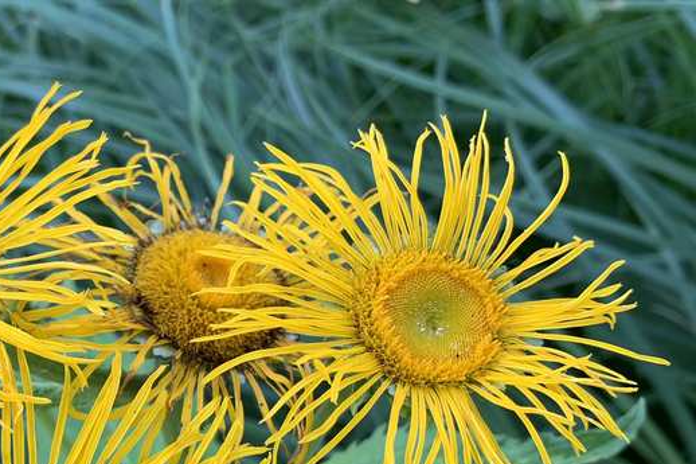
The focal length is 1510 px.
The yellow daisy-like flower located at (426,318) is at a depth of 7.8 in.
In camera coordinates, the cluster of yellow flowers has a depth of 7.9 in.
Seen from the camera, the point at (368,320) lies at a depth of 7.8 in.
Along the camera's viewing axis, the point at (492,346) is 7.8 in out.
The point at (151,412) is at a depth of 7.8 in.
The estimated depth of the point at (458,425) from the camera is 7.6 in.
